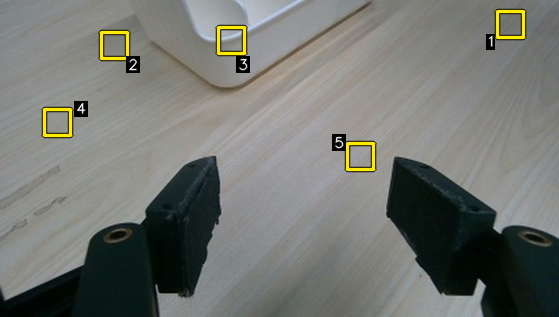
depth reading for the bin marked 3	0.188 m
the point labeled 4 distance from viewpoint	0.220 m
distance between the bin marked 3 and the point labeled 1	0.275 m
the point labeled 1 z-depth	0.275 m
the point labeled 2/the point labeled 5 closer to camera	the point labeled 5
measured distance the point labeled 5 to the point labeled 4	0.230 m
